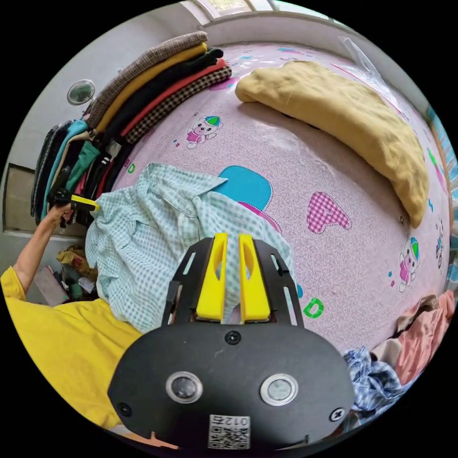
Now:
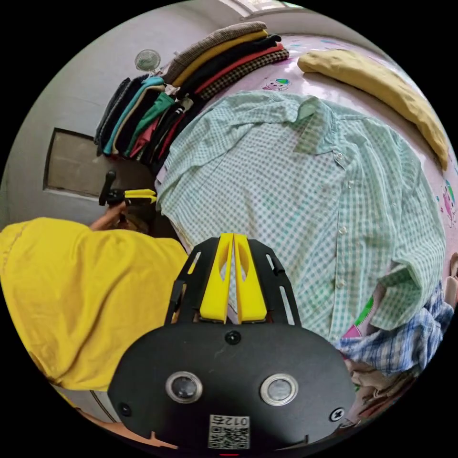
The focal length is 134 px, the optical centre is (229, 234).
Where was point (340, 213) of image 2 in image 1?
hidden
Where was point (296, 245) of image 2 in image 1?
hidden
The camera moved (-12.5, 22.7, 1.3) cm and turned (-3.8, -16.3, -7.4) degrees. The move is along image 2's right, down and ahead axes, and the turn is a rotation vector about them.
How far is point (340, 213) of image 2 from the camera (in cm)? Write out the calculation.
Match in image 1: hidden, so can't triangulate
Estimated depth ≈ 20.7 cm
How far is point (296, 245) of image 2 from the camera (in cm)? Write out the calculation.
Match in image 1: hidden, so can't triangulate
Estimated depth ≈ 25.3 cm
